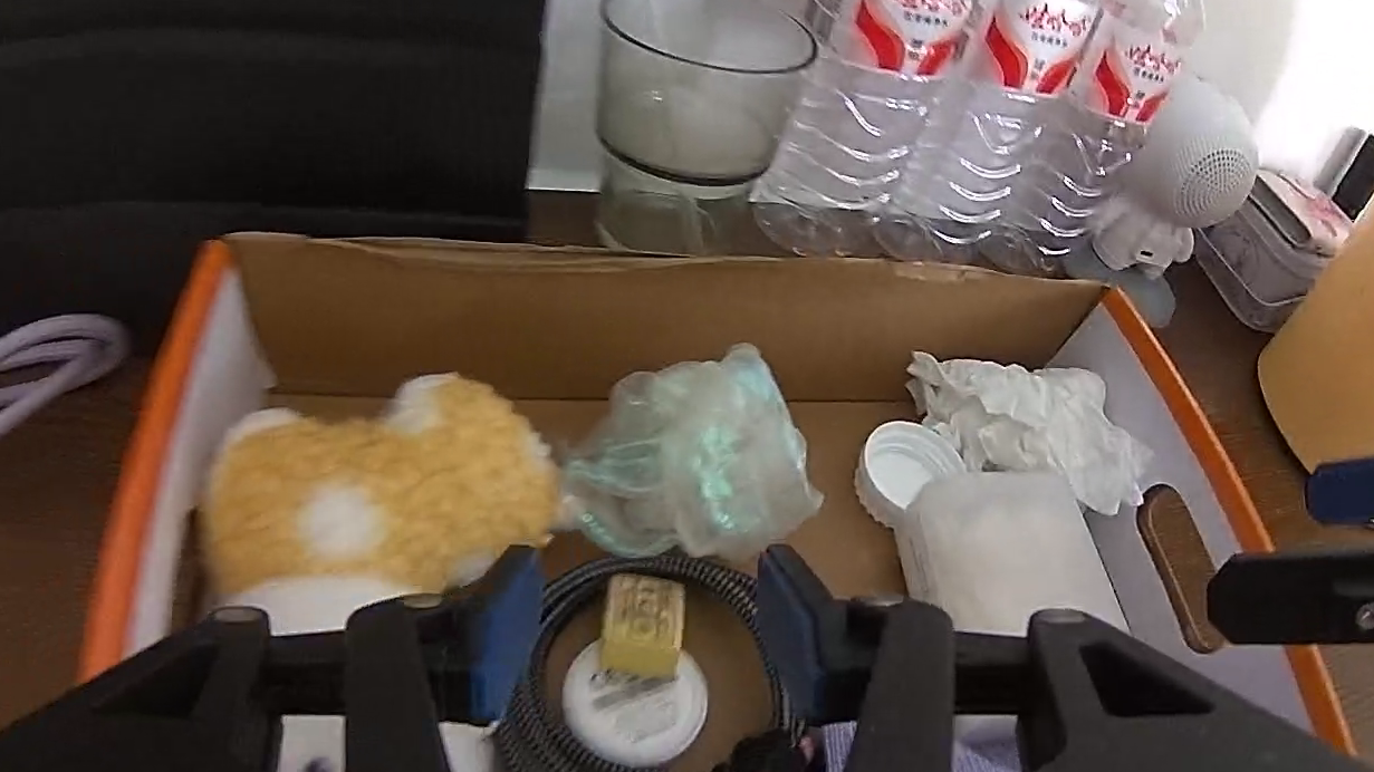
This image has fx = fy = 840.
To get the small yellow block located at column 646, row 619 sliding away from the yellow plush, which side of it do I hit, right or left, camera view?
left
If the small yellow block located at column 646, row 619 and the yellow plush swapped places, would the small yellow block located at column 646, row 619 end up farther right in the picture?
no
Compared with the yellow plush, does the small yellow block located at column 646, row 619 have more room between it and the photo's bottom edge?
no
